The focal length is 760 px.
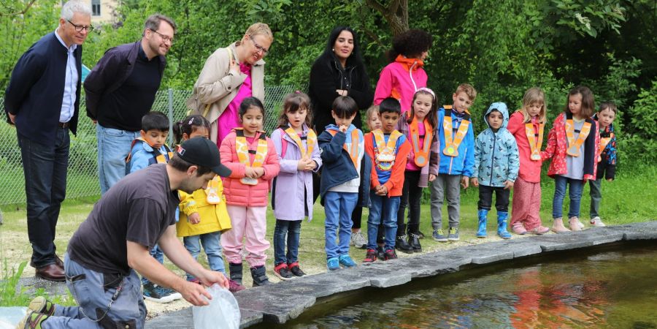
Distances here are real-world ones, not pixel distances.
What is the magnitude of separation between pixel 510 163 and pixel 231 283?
12.1ft

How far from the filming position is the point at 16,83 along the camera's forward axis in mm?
5434

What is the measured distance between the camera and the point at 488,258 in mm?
6480

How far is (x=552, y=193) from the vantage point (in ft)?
37.1

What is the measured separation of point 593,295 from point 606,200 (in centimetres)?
473

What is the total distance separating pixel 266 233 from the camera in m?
7.91

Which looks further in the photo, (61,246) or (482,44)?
(482,44)

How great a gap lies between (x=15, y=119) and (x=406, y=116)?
349 centimetres

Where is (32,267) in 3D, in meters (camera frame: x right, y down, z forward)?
(-2.33, 0.81, 5.97)

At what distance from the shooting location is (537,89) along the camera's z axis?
26.6 feet

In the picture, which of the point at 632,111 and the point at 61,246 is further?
the point at 632,111

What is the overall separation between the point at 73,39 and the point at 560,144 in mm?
5389

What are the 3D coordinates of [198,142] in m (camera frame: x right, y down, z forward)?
(-0.63, -0.11, 3.70)

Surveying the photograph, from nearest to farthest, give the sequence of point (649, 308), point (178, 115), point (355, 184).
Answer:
point (649, 308)
point (355, 184)
point (178, 115)

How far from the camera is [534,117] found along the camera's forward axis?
8.27 meters

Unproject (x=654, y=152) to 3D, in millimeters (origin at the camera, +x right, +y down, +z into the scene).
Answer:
(5735, -212, 13352)

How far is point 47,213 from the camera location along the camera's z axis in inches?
219

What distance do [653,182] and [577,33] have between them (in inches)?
142

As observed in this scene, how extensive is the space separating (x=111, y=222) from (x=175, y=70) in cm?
1557

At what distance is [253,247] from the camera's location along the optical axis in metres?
5.79

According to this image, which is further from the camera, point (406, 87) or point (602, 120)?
point (602, 120)

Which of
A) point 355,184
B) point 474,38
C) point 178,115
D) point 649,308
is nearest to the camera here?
point 649,308

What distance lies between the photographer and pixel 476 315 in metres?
5.12
